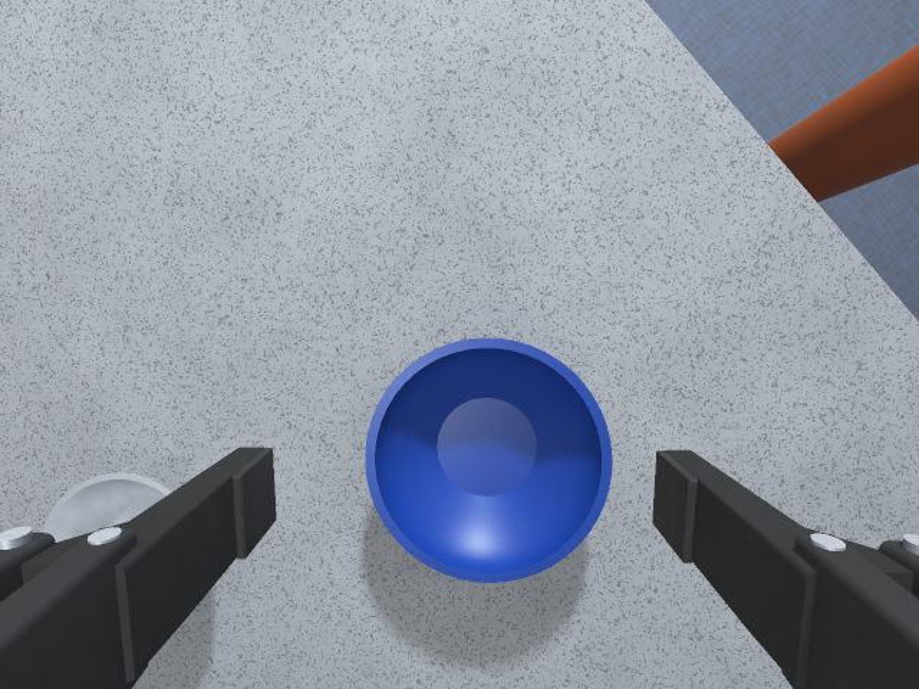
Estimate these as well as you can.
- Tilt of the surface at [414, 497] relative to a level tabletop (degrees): 42
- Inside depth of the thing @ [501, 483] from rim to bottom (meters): 0.025
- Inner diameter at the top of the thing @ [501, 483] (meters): 0.100
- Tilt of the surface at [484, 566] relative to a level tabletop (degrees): 63
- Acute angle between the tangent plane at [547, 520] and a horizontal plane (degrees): 44
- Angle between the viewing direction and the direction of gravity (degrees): 3
